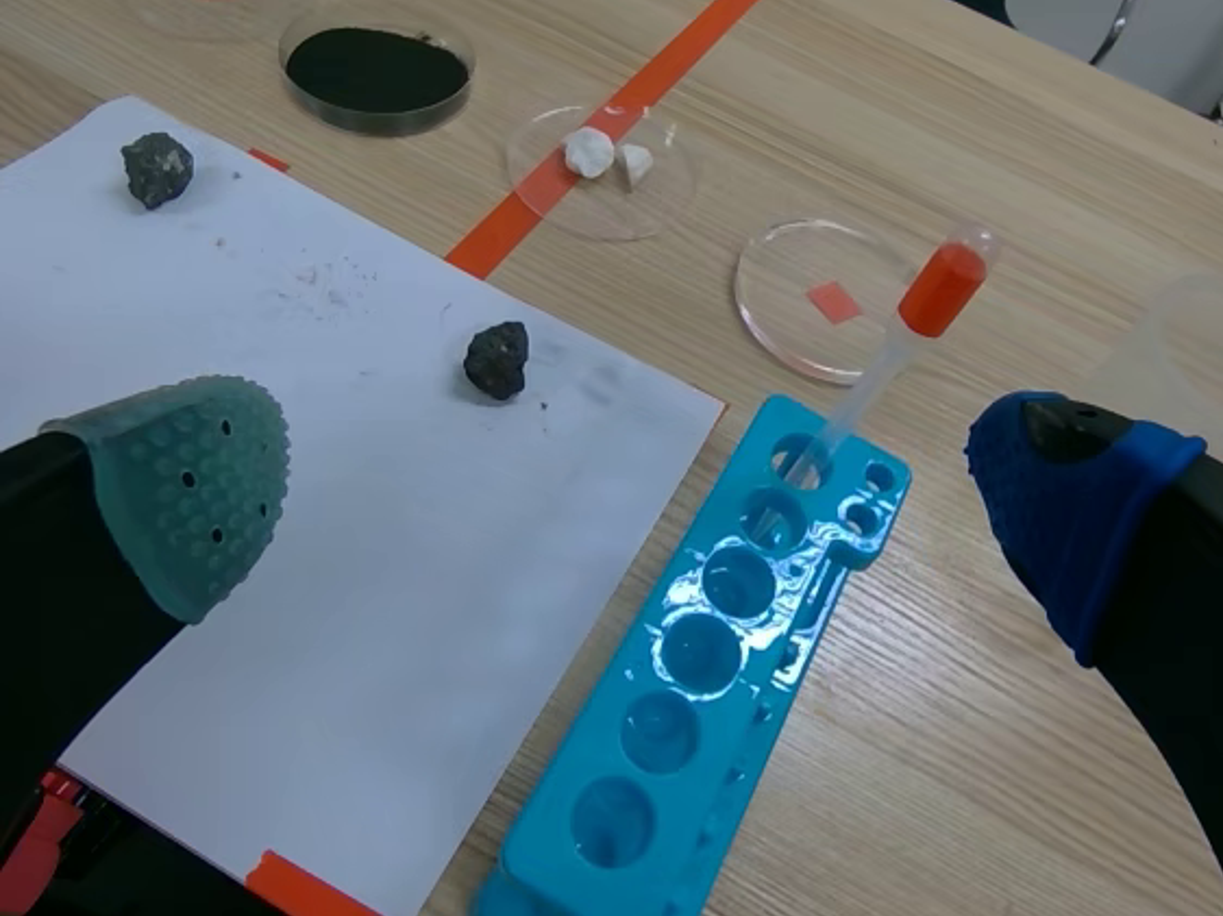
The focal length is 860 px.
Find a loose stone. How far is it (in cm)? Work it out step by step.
Pixel: (153, 166)
Edges: (142, 136), (173, 198)
Size in pixels = sqrt((173 - 142)^2 + (198 - 136)^2) = 69 px
Real size: about 2.6 cm
Depth = focal length * real size / size in pixels = 860 * 2.6 / 69 = 32.4 cm
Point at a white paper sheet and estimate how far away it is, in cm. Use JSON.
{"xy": [329, 447], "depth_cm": 30.2}
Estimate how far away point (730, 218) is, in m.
0.408
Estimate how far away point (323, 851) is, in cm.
23.4
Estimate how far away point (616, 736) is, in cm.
19.9
